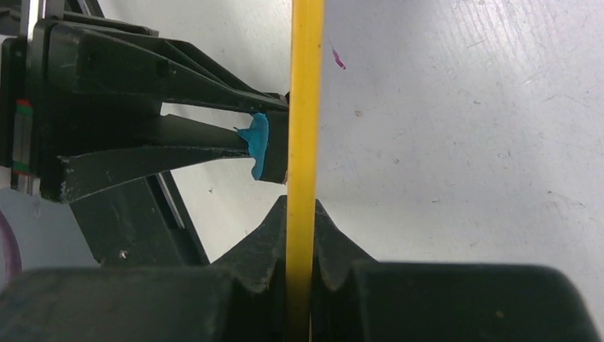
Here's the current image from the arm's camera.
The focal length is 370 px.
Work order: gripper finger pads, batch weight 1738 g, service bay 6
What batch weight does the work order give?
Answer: 1738 g
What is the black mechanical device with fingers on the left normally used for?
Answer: Gripping and holding objects
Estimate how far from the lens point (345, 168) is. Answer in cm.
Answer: 27.9 cm
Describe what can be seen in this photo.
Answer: A long yellow strip runs from top to bottom in front of a pale, scuffed surface. Black mechanical fingers with a patch of blue material reach in from the left, and more dark parts fill the bottom of the view.
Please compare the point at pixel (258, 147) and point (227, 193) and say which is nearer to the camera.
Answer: The point at pixel (258, 147)
